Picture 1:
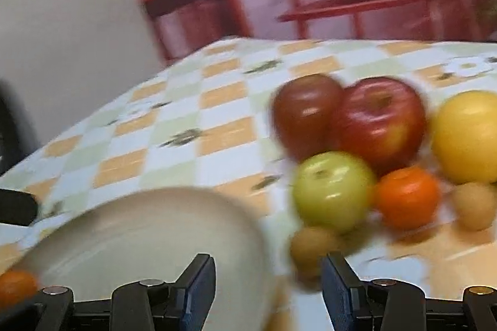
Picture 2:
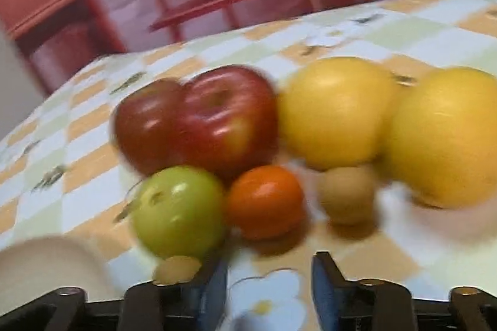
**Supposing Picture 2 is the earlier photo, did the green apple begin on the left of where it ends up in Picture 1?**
yes

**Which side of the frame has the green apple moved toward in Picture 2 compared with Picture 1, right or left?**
left

